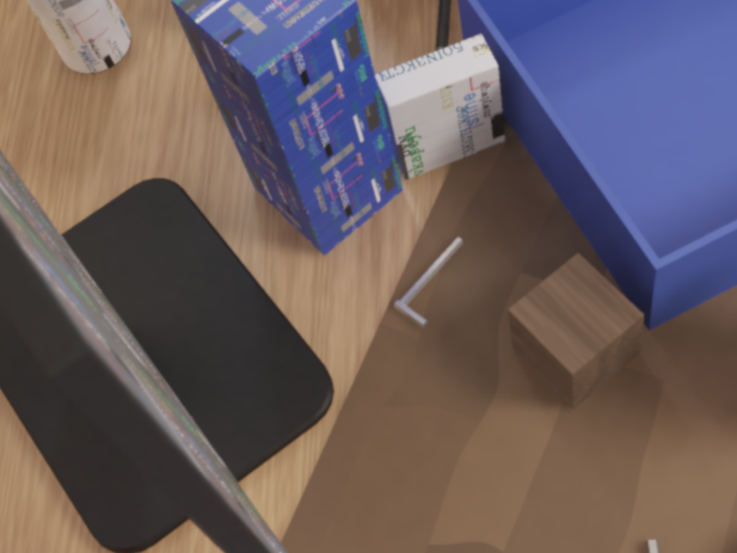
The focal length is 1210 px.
**Depth to pixel <128, 536>, please. Use metres.**
about 0.711m

**Find the depth of the cube at <576, 330>. Use metres.**
about 0.678m

**Depth to pixel <650, 186>, please. Use metres.**
about 0.770m

**What's the spatial distance between pixel <128, 536> and the box at <442, 106> (metres)?**
about 0.320m

